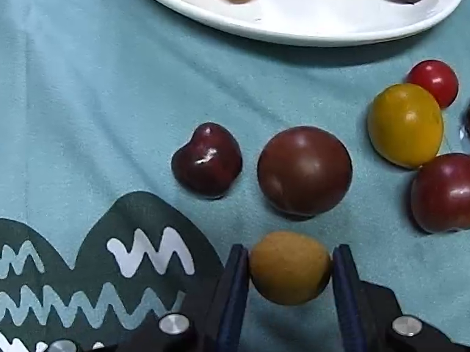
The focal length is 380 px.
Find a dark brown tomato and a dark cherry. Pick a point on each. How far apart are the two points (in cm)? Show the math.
Dark brown tomato: at (303, 169), depth ≈ 14.8 cm
Dark cherry: at (207, 160), depth ≈ 15.6 cm
Offset across the image ≈ 4.0 cm
Depth offset = 15.6 - 14.8 = 0.8 cm
Straight-line distance = √(offset across the image² + depth offset²) = √(4.0² + 0.8²) = 4.1 cm
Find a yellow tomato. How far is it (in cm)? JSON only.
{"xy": [406, 124], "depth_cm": 16.7}
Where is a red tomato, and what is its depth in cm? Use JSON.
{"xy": [433, 82], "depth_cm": 18.9}
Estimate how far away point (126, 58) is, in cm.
18.9
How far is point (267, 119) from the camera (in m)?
0.188
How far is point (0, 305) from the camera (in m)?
0.130
